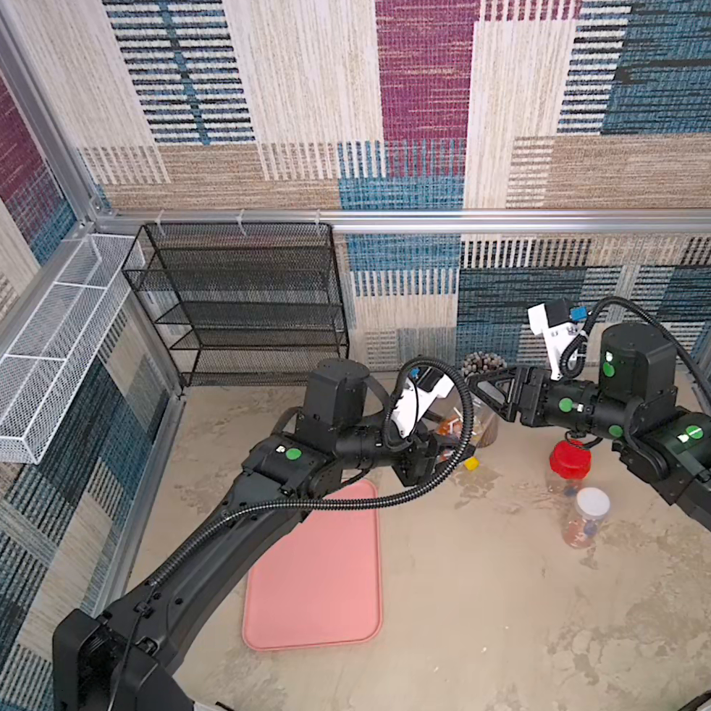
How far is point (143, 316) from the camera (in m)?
1.10
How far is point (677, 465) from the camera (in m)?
0.51
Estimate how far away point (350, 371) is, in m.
0.59
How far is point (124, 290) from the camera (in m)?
0.90
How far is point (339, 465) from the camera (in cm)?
57.9
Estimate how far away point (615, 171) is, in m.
0.92
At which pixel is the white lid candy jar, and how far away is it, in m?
(581, 532), 0.938 m
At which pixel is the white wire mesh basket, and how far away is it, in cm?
(14, 420), 71.3 cm
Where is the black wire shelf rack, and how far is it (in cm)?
(228, 301), 111.5 cm
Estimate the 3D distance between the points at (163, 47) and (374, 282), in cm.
48.8
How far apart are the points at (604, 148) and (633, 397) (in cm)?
56.0
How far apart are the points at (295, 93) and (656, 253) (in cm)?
70.3
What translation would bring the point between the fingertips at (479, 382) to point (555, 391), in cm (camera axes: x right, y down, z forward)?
7.6, 1.6, -7.9
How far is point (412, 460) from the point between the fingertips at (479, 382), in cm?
13.7
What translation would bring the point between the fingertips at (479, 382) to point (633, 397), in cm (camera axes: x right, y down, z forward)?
13.4, 2.7, -15.4
